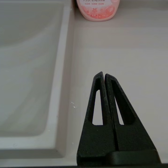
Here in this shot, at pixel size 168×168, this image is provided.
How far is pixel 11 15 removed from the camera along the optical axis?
383mm

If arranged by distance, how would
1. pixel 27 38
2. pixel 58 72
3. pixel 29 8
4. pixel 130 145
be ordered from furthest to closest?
pixel 27 38 > pixel 29 8 > pixel 58 72 > pixel 130 145

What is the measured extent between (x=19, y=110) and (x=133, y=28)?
1.109 ft

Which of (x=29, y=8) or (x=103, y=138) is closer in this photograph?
(x=103, y=138)

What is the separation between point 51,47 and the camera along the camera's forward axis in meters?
0.364

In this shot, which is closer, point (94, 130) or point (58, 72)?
point (94, 130)

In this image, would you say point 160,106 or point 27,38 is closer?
point 160,106

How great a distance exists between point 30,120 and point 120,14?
0.356 metres

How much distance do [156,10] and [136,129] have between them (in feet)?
1.481

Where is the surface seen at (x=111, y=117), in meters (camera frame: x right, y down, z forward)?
(0.015, 0.019, 0.084)

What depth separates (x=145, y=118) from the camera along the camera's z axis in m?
0.262

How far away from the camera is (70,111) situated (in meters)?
0.280

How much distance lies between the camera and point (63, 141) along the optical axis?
0.750ft

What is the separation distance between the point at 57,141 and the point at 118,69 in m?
0.196

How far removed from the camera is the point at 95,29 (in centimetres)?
38.6

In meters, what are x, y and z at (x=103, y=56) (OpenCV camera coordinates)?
(0.046, -0.063, 0.341)

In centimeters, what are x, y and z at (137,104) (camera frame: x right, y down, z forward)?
(10.1, 4.0, 27.6)

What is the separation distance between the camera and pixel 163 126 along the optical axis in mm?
252

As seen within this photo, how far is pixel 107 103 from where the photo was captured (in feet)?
0.307

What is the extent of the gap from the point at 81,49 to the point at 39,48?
0.382 ft

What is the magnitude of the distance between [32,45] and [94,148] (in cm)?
39.7

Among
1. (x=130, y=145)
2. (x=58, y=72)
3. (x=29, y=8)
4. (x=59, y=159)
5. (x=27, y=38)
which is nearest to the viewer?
(x=130, y=145)

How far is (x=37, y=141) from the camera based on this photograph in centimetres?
18.9
